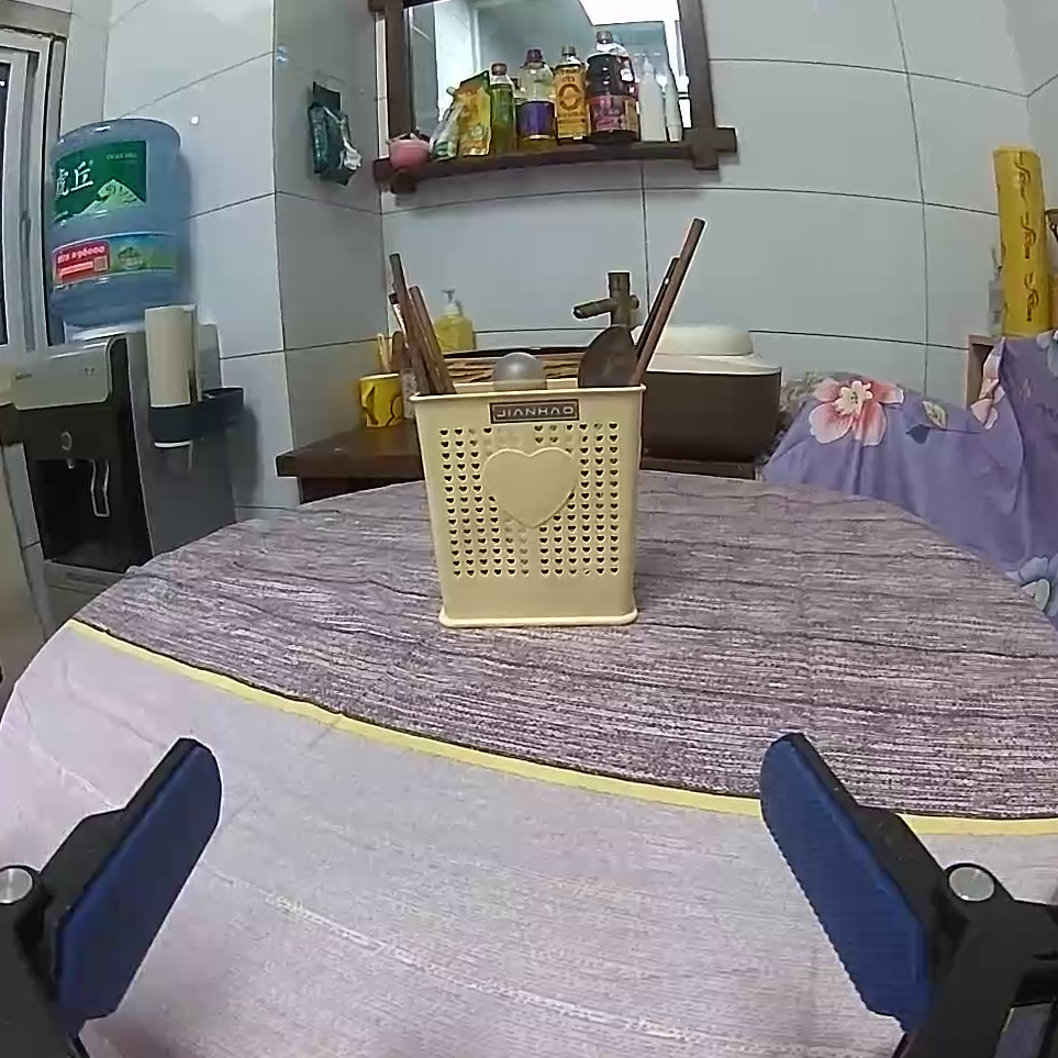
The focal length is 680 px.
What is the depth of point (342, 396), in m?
1.332
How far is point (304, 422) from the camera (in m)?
1.229
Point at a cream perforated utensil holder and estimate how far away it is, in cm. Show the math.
Position in the image: (533, 478)
Endpoints: (528, 392), (528, 624)
Size in pixels = 624 - 392 = 232 px
Physical size ≈ 15.2 cm
Depth = focal length × physical size / size in pixels = 680 × 15.2 / 232 = 44.6 cm
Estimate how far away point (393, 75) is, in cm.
125.4
